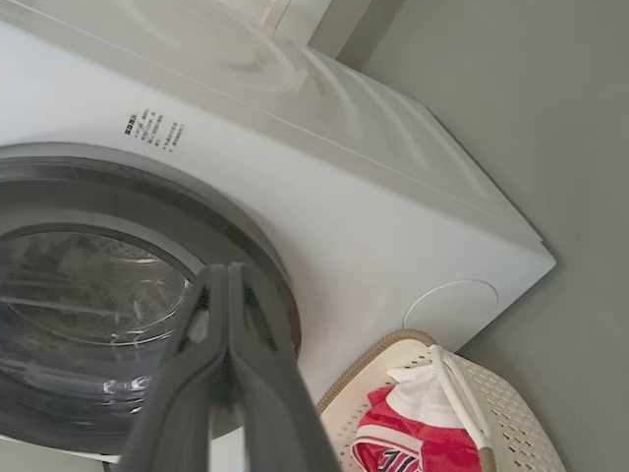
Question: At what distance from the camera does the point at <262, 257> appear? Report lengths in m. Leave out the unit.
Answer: 0.443

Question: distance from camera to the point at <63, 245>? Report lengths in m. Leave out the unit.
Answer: 0.482

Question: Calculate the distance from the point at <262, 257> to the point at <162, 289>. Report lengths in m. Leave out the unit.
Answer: 0.171

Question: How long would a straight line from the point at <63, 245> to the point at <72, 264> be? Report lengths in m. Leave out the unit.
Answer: 0.032

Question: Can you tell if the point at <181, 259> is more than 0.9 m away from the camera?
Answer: Nope.

